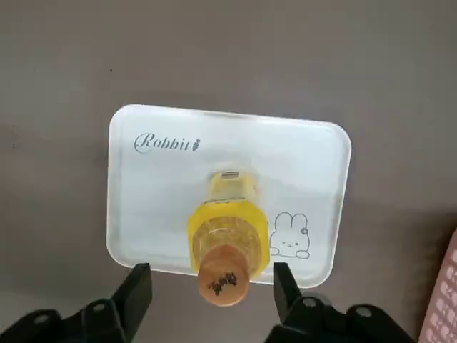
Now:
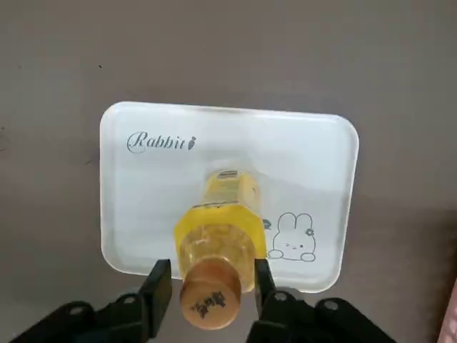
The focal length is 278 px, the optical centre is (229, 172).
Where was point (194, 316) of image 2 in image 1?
[209, 294]
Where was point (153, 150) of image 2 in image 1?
[159, 150]
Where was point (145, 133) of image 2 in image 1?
[152, 134]
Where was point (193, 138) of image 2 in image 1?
[198, 140]
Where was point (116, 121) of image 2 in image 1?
[125, 122]
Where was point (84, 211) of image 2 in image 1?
[91, 207]
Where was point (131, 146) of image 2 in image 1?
[139, 146]
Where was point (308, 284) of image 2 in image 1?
[302, 279]
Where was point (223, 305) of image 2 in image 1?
[235, 284]
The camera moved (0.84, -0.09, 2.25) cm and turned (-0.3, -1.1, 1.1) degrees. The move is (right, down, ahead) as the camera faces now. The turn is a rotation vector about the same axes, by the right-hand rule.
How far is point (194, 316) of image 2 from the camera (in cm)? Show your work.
In image 1: (209, 294)
Lens distortion: small
With the camera's turn undone = (209, 294) rotated by (0.3, 1.1, -1.1) degrees = (217, 292)
Parallax in y = 292 - 316 = -24 px
Pixels from centre = 292 - 172 = 120 px
Depth = (focal length * move down - pixels from centre * move ahead) / parallax = (278 * (-0.09) - 120 * 2.25) / (-24) = (-25.02 - 270) / (-24) = -295.02 / (-24) = 12.3 cm
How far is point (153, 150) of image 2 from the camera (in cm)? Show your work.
In image 1: (159, 150)
Lens distortion: small
With the camera's turn undone = (159, 150) rotated by (0.3, 1.1, -1.1) degrees = (164, 150)
Parallax in x = 164 - 153 = 11 px
Pixels from centre = 164 - 229 = -65 px
Depth = (focal length * move right - pixels from centre * move ahead) / parallax = (278 * 0.84 - (-65) * 2.25) / 11 = (233.52 - (-146.25)) / 11 = 379.77 / 11 = 34.5 cm
